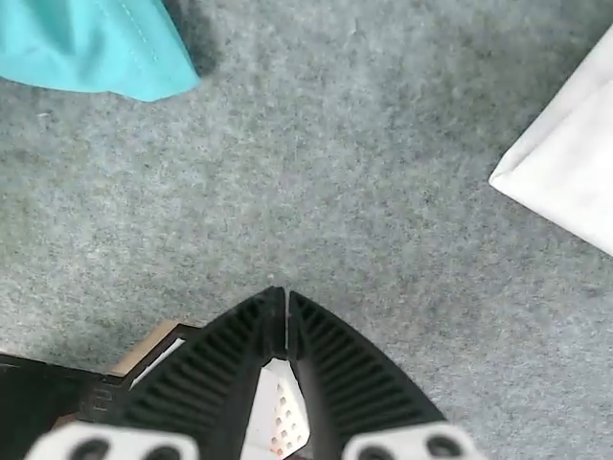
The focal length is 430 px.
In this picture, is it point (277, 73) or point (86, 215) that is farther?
point (86, 215)

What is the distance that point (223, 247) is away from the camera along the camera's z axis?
22.0cm

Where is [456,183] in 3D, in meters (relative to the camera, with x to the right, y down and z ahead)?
(0.066, -0.022, 0.201)

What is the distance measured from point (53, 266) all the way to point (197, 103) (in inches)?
4.78

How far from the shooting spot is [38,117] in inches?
7.58

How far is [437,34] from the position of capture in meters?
0.173

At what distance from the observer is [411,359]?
252 mm

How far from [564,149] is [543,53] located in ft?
0.131

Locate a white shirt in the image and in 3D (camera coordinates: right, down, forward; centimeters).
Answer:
[576, 182], at (11.0, -2.0, 18.3)

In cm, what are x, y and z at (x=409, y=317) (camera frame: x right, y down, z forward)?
(5.2, 4.8, 23.8)

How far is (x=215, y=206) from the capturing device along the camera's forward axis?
0.210 meters

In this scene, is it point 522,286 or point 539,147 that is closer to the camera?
point 539,147

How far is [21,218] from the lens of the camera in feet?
0.708

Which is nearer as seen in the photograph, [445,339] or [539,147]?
[539,147]

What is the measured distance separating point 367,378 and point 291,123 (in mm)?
127

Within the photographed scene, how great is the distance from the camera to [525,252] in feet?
0.712

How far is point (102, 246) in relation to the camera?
0.729 feet

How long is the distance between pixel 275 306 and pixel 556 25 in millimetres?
155

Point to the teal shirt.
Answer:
[86,48]
